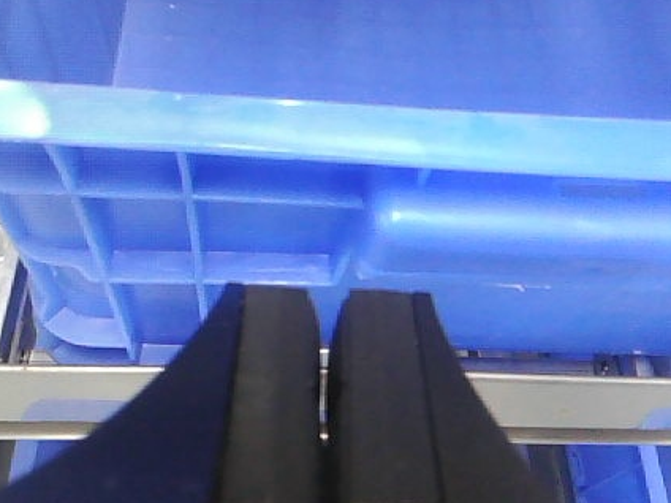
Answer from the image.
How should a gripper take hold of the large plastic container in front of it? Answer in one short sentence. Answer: Grip it firmly by its protruding rim and keep it level while moving it.
The blue bin @ (295, 208) and the spot at (268, 405): which of them is farther from the lens? Answer: The blue bin @ (295, 208).
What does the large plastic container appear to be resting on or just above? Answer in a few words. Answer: A metal rail or rack
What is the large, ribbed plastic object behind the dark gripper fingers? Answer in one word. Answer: Bin
So how far away from us is the spot at (325, 190) in this picture? Round it. Answer: 7 inches.
